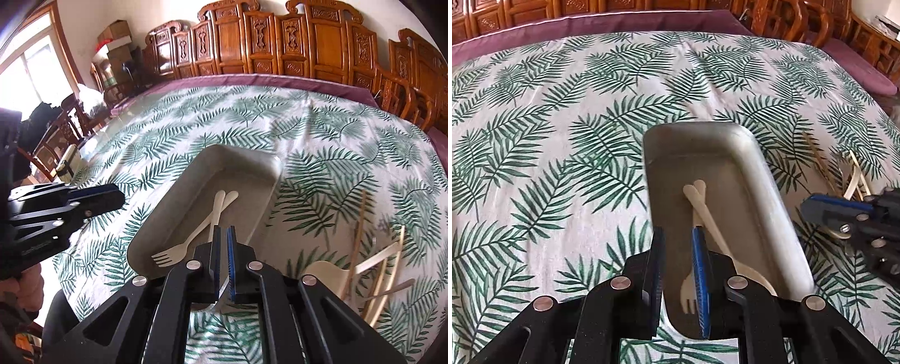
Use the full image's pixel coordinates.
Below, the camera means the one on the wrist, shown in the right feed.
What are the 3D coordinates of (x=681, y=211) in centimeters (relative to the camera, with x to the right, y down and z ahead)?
(0.6, 3.1, 26.5)

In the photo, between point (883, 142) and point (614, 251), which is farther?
point (883, 142)

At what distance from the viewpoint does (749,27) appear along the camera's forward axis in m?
0.942

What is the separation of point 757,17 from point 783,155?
86.9 cm

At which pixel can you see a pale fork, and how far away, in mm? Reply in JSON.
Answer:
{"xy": [686, 297], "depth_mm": 203}

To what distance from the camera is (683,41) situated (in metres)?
0.522

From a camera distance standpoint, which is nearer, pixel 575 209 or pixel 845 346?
pixel 845 346

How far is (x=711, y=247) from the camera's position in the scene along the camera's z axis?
0.241 metres

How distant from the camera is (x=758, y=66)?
1.599 ft

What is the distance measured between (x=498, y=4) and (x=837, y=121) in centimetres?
144.8

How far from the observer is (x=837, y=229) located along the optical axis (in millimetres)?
140

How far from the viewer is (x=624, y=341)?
0.184 metres

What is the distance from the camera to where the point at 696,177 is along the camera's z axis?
0.954ft

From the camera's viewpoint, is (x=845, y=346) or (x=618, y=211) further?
(x=618, y=211)

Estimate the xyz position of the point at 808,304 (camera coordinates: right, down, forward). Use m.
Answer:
(0.042, 0.039, 0.066)

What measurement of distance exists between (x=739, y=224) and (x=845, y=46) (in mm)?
1485

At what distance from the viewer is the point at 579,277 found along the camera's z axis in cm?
21.3

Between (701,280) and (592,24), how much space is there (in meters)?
1.063

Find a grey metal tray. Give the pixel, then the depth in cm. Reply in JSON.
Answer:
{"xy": [762, 179], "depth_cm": 25.2}
